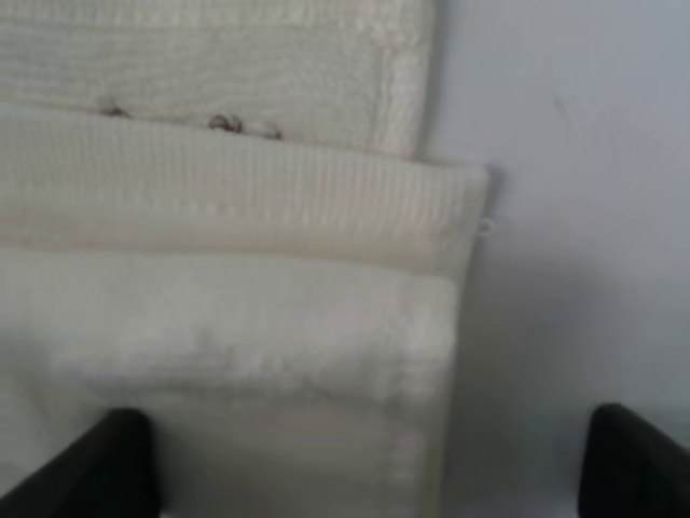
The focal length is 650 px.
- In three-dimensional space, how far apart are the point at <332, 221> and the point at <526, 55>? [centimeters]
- The straight-line distance between the point at <332, 221> and the point at <526, 55> is 3.8 cm.
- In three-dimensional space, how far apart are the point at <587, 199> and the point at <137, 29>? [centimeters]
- The straight-line distance between the point at <587, 199> and the point at <137, 29> is 7.2 cm.
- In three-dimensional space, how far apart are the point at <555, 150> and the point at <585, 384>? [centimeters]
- The straight-line distance between the point at <555, 150> and the point at <585, 384> is 4.2 cm.
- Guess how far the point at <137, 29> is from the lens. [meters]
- The point at <137, 29> has a depth from the camera of 0.097 m.
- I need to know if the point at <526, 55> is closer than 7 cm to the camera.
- no
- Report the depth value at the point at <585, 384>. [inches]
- Seen from the camera, the point at <585, 384> lies at a depth of 4.5 in.
